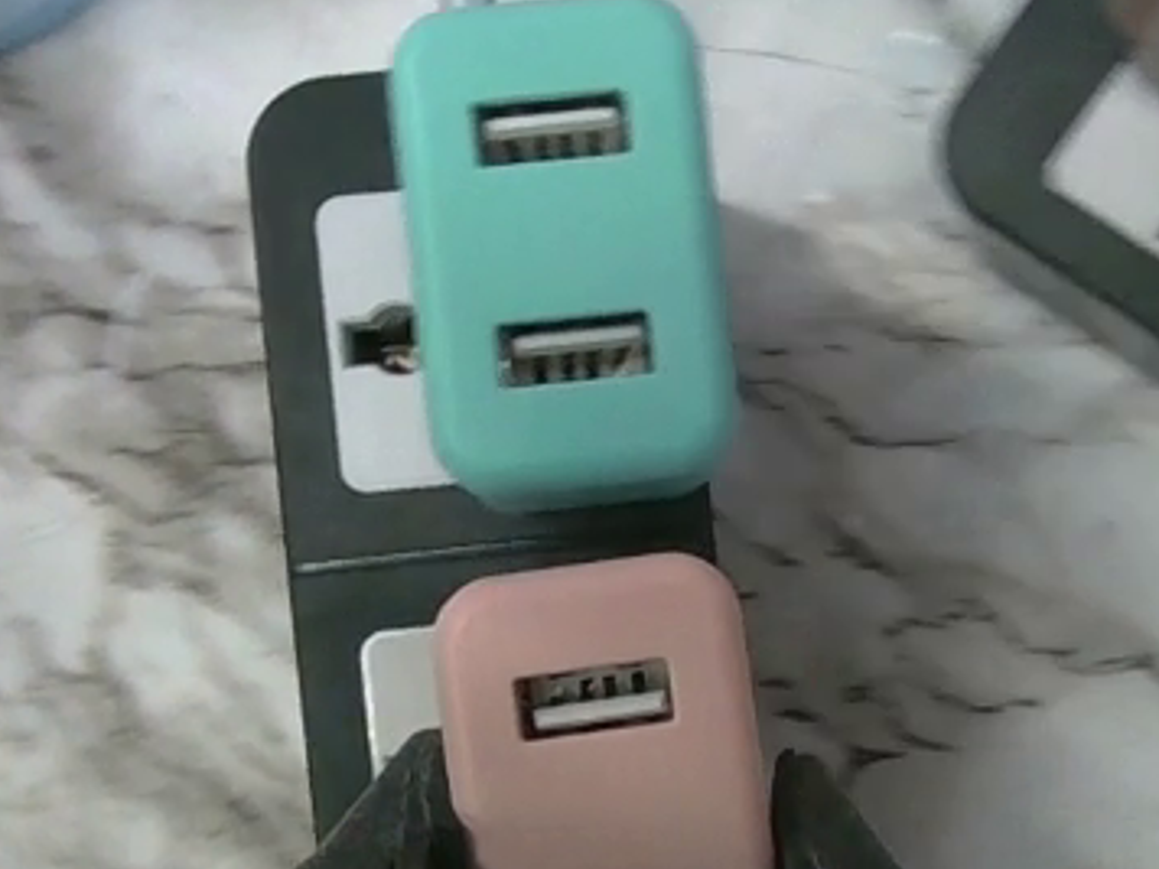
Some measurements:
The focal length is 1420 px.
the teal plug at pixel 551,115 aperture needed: 0.025 meters.
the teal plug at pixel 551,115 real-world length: 0.041 meters.
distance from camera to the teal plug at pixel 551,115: 0.116 meters.
